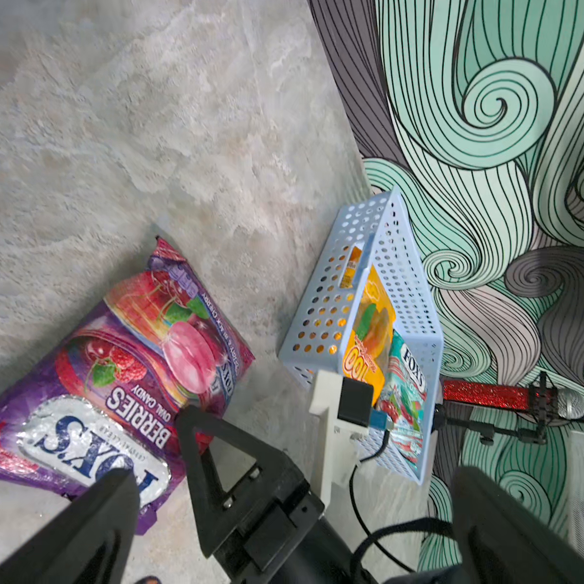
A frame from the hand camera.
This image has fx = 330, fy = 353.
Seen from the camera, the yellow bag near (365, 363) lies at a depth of 38.8 centimetres.
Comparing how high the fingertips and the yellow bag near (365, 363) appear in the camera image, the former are lower.
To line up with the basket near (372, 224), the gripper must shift right.
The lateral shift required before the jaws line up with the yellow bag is 8.5 centimetres right.
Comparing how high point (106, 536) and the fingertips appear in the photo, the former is lower.
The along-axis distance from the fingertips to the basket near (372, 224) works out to 32.3 centimetres.
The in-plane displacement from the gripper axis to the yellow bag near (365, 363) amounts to 8.5 centimetres right and 15.4 centimetres down.
